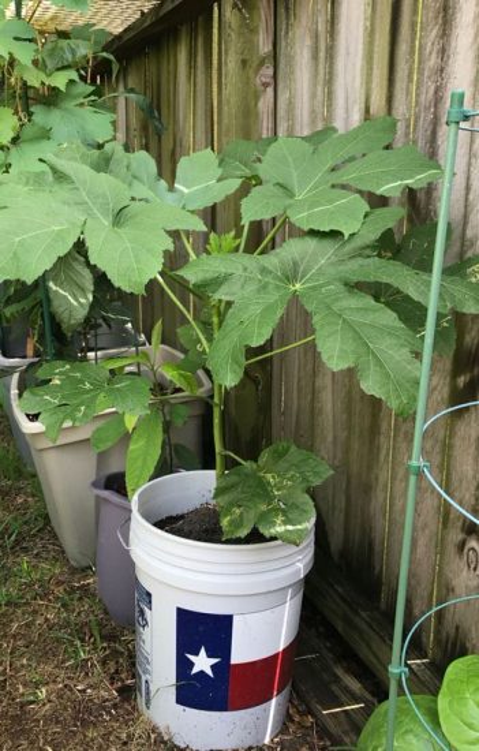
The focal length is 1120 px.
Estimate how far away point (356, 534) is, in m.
2.16
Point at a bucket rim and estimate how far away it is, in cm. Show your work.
Pixel: (198, 542)
Endpoints: (131, 505), (305, 546)
Span in the image = √((305 - 131)² + (546 - 505)²) = 179 px
Physical span ≈ 29.8 cm
Depth = focal length · physical span / span in the image = 1120 · 29.8 / 179 = 186.5 cm
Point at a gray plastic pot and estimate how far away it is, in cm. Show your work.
Pixel: (115, 553)
Endpoints: (107, 475), (122, 624)
Span in the image = √((122 - 107)² + (624 - 475)²) = 150 px
Physical span ≈ 29.9 cm
Depth = focal length · physical span / span in the image = 1120 · 29.9 / 150 = 223.3 cm
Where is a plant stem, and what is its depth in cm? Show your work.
Pixel: (217, 406)
Endpoints: (216, 303), (219, 477)
Span in the image = √((219 - 216)² + (477 - 303)²) = 174 px
Physical span ≈ 29.9 cm
Depth = focal length · physical span / span in the image = 1120 · 29.9 / 174 = 192.5 cm
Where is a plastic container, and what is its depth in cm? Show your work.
Pixel: (85, 466)
Endpoints: (47, 507), (180, 354)
Span in the image = √((180 - 47)² + (507 - 354)²) = 203 px
Physical span ≈ 44.5 cm
Depth = focal length · physical span / span in the image = 1120 · 44.5 / 203 = 245.5 cm
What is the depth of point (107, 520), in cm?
223.3
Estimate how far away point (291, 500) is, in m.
1.83
